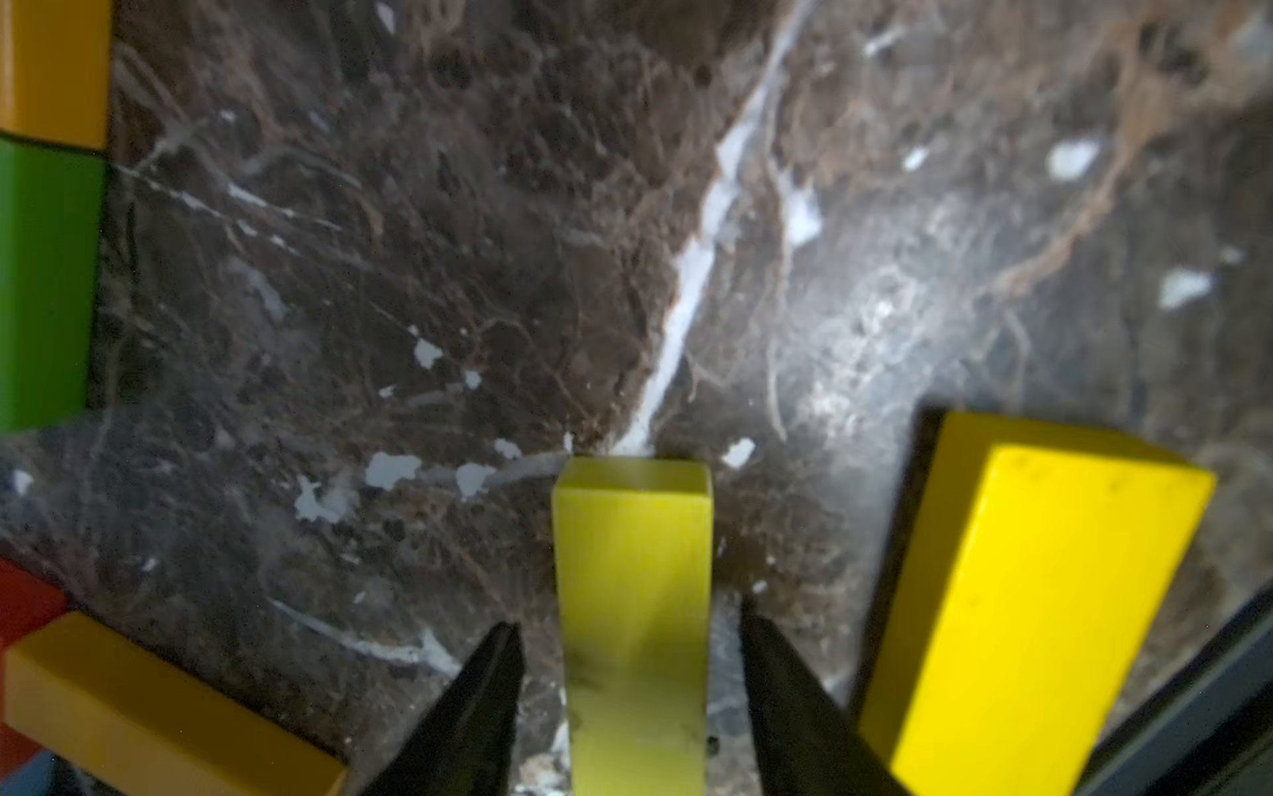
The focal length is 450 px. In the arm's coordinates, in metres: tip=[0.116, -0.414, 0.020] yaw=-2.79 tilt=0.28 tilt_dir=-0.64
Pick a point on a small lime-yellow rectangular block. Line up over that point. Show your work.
Small lime-yellow rectangular block: at (630, 538)
Going straight down, the gripper lands at: (626, 639)
Gap right in the picture ≈ 0.002 m
Gap up in the picture ≈ 0.029 m
Picture right, in the arm's axes = (cos(yaw), sin(yaw)) = (cos(-2.79), sin(-2.79)) = (-0.939, -0.344)
Picture up, in the arm's axes = (-sin(yaw), cos(yaw)) = (0.344, -0.939)
Move = gap right × picture right + gap up × picture up = 0.002 × (-0.939, -0.344) + 0.029 × (0.344, -0.939) = (0.008, -0.028) m
Target = tip + move = (0.116, -0.414) + (0.008, -0.028) = (0.124, -0.442) m
Length of the move = √(0.008² + (-0.028)²) = 0.029 m
Lined up already (within 0.02 m)? 0.029 ≥ 0.02, so no
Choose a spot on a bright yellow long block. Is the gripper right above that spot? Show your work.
Bright yellow long block: at (1020, 605)
Going straight down, the gripper lands at: (626, 639)
Gap right in the picture ≈ 0.066 m
Gap up in the picture ≈ 0.023 m
Picture right, in the arm's axes = (cos(yaw), sin(yaw)) = (cos(-2.79), sin(-2.79)) = (-0.939, -0.344)
Picture up, in the arm's axes = (-sin(yaw), cos(yaw)) = (0.344, -0.939)
Move = gap right × picture right + gap up × picture up = 0.066 × (-0.939, -0.344) + 0.023 × (0.344, -0.939) = (-0.054, -0.044) m
Target = tip + move = (0.116, -0.414) + (-0.054, -0.044) = (0.062, -0.458) m
Length of the move = √((-0.054)² + (-0.044)²) = 0.070 m
Lined up (within 0.02 m)? 0.070 ≥ 0.02, so no
